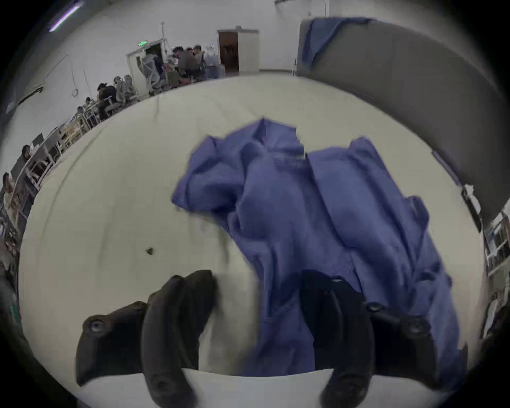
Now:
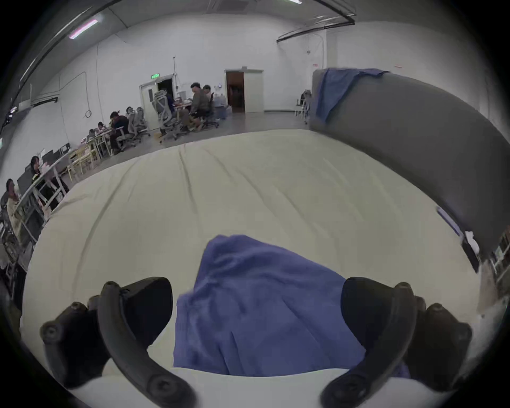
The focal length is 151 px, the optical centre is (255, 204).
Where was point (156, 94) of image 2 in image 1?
[143, 59]
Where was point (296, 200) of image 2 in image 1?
[254, 106]
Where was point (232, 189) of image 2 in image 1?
[192, 106]
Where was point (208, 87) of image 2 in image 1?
[199, 47]
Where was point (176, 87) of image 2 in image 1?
[165, 51]
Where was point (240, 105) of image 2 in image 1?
[234, 64]
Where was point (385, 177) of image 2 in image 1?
[370, 111]
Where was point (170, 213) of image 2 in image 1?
[133, 131]
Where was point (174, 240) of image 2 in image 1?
[127, 145]
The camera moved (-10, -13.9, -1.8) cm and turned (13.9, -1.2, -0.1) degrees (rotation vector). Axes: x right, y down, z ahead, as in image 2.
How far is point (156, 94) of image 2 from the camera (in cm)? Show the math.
Same point in image 1: (143, 59)
Lens distortion: too large to triangulate
Estimated depth ≈ 214.0 cm
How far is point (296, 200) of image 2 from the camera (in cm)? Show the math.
Same point in image 1: (254, 106)
Lens distortion: too large to triangulate
Estimated depth ≈ 37.2 cm
